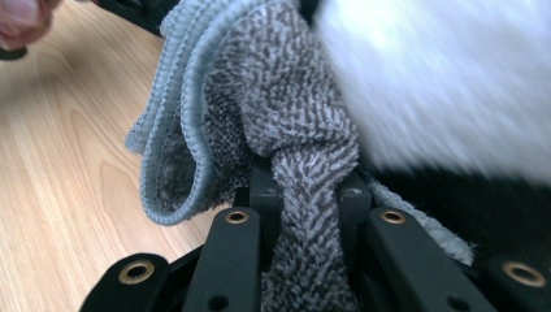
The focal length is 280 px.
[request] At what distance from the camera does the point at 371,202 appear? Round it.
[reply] Maybe 3 in.
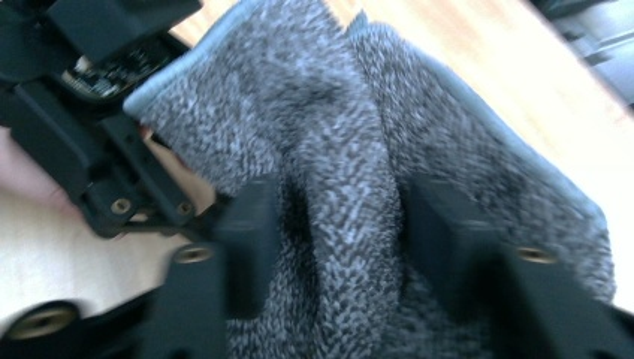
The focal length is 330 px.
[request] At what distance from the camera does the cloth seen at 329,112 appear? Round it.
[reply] Maybe 4 in.
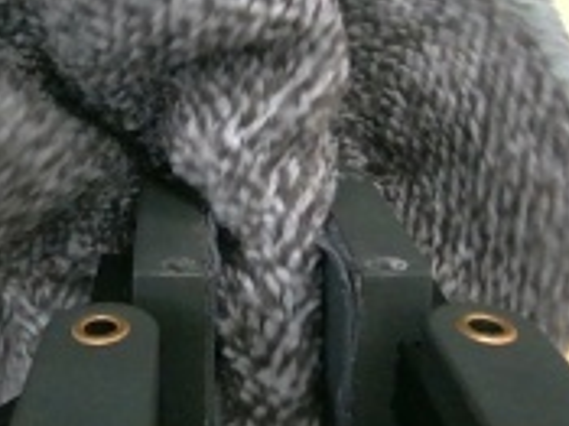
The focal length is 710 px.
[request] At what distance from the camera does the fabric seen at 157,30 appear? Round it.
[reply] Maybe 3 in.
